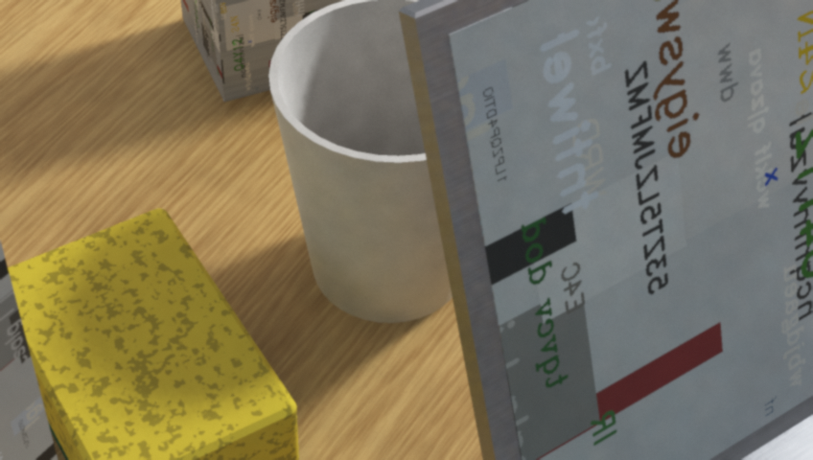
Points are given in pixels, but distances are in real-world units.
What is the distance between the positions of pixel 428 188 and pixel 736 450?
14.2 cm

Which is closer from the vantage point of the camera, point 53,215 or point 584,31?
point 584,31

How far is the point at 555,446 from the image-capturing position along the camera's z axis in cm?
47.7

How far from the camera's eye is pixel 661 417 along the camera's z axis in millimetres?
500

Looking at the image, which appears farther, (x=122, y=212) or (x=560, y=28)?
(x=122, y=212)

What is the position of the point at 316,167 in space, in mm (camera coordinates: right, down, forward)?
(-31, -22, 519)

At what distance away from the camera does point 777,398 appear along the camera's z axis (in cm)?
53.1

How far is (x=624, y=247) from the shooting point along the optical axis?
461 millimetres

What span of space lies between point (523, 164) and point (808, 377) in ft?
0.560

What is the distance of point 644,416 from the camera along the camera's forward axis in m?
0.495

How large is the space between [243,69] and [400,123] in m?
0.096

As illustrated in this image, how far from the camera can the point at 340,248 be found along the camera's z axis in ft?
1.812

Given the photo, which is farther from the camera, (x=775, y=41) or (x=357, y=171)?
(x=357, y=171)

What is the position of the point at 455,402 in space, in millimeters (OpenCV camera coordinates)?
(18, 64, 561)

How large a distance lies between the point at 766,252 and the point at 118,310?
0.224 metres

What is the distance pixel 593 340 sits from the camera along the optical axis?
0.469 meters

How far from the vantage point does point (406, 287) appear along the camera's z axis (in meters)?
0.566

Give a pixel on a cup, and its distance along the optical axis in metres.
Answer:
(354, 192), 0.519 metres
